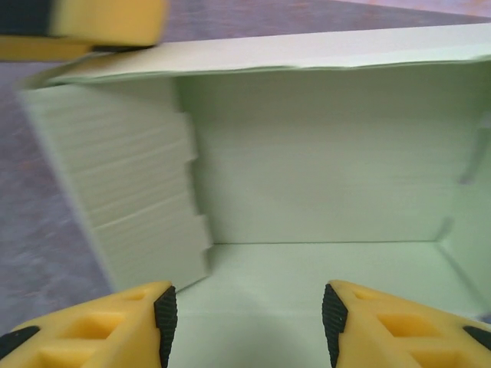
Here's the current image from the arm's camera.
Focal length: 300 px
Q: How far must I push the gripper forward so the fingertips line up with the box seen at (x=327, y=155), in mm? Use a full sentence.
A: The forward distance from the fingertips along the tool axis to the box seen at (x=327, y=155) is 50 millimetres.
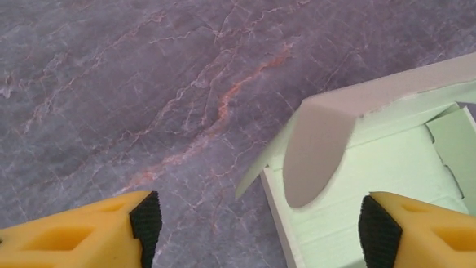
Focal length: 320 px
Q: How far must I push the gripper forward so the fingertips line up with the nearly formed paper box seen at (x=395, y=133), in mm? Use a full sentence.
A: The forward distance from the fingertips along the tool axis to the nearly formed paper box seen at (x=395, y=133) is 149 millimetres.
